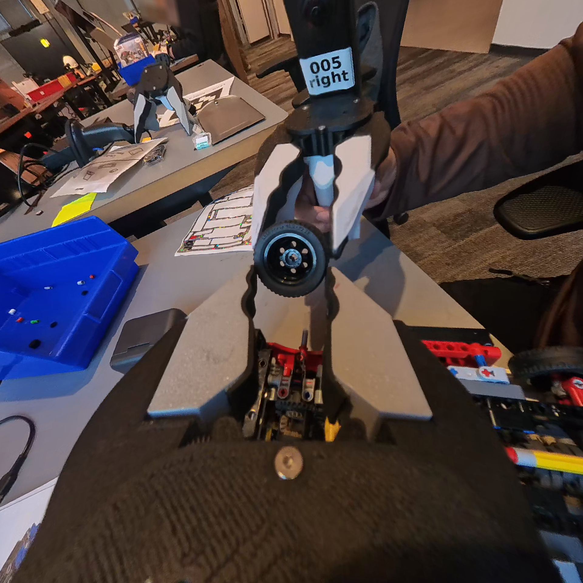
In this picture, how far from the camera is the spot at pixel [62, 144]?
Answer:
Approx. 78.2 cm.
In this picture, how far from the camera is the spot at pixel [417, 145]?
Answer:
Approx. 27.1 cm.
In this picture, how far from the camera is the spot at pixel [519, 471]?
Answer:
Approx. 12.5 cm.
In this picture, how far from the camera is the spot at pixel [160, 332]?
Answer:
Approx. 26.0 cm.
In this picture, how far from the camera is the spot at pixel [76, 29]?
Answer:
Approx. 254.0 cm.
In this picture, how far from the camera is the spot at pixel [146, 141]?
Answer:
Approx. 57.9 cm.
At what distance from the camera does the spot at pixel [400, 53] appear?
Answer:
Approx. 278.3 cm.
